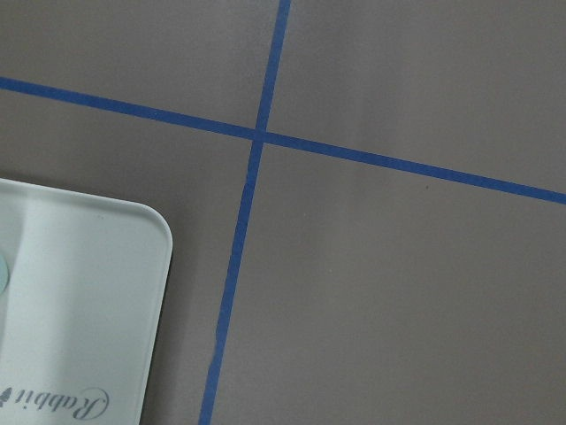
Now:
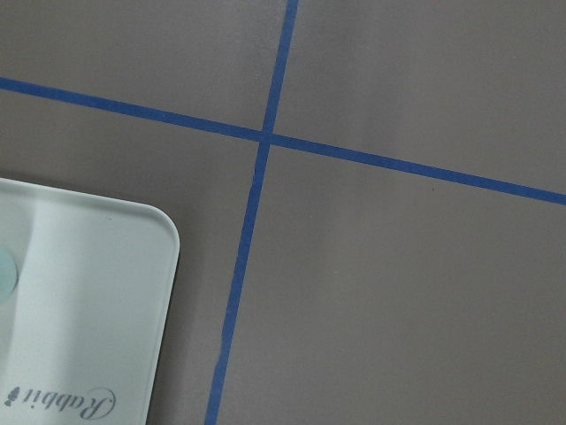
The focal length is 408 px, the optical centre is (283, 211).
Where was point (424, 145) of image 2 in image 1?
[418, 143]
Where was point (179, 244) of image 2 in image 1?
[172, 243]
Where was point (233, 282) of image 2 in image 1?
[226, 281]
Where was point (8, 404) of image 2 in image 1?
[0, 405]
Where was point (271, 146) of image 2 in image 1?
[265, 144]
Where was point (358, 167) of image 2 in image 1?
[352, 165]
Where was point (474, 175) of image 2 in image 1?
[469, 173]
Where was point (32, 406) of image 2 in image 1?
[24, 407]
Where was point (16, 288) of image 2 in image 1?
[8, 288]
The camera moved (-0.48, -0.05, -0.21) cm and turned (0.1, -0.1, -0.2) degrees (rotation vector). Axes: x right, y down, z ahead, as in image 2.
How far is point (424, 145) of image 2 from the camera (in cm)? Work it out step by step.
Same point in image 1: (418, 143)
Lens distortion: small
With the camera's turn undone = (418, 143) rotated by (-0.1, 0.1, 0.2) degrees = (419, 144)
Shift in x = 419 - 424 = -5 px, too small to triangulate
Estimated depth ~ 38.7 cm
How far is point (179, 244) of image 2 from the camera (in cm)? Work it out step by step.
Same point in image 1: (172, 243)
Lens distortion: small
With the camera's turn undone = (172, 243) rotated by (-0.1, 0.1, 0.2) degrees = (173, 243)
Shift in x = 173 - 179 = -6 px, too small to triangulate
Estimated depth ~ 35.5 cm
